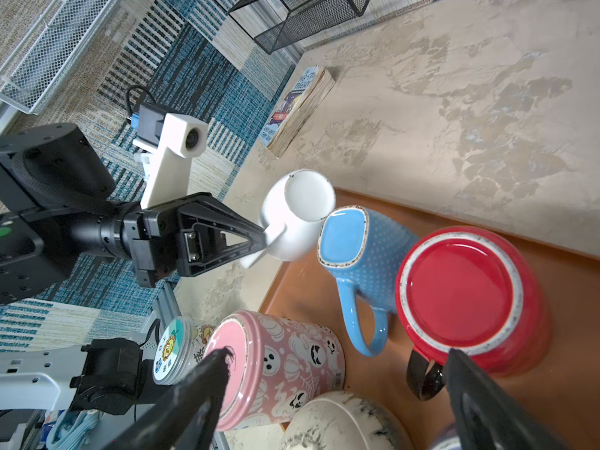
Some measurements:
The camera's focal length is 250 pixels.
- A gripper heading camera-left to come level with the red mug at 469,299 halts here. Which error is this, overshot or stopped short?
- Overshot
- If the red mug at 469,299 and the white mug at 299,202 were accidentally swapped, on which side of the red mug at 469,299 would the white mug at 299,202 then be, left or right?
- Right
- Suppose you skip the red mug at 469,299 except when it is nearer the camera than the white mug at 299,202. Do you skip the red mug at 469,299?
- No
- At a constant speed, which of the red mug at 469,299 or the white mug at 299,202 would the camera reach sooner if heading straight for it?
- The red mug
